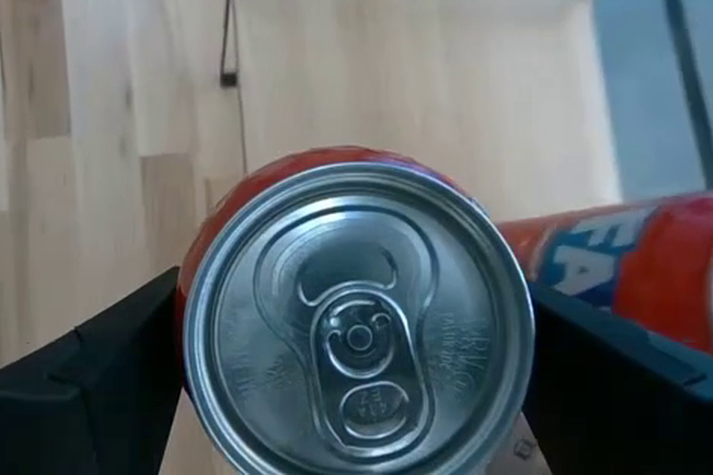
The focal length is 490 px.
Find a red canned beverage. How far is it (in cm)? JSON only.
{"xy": [359, 329], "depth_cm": 8.0}
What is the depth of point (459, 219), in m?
0.081
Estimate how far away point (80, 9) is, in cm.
35.9
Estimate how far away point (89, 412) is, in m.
0.061
